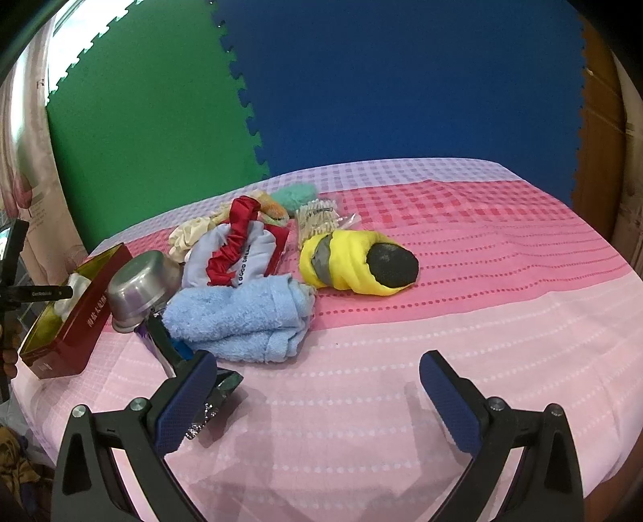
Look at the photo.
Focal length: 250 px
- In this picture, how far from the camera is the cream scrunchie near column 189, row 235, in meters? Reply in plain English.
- The z-distance from the camera to the cream scrunchie near column 189, row 235 is 0.263 meters.
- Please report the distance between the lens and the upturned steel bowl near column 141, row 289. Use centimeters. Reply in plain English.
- The estimated depth of the upturned steel bowl near column 141, row 289 from the camera is 20.5 centimeters.
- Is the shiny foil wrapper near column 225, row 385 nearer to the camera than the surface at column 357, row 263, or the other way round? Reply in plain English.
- In the comparison between the surface at column 357, row 263 and the shiny foil wrapper near column 225, row 385, the closer to the camera is the shiny foil wrapper near column 225, row 385.
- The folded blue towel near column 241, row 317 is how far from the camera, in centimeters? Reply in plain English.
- From where the picture was taken, the folded blue towel near column 241, row 317 is about 13.9 centimeters away.
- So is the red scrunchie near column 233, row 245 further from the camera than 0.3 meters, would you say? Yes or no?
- No.
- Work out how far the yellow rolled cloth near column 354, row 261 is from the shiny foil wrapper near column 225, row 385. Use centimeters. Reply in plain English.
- A straight line from the yellow rolled cloth near column 354, row 261 to the shiny foil wrapper near column 225, row 385 would be 11.0 centimeters long.
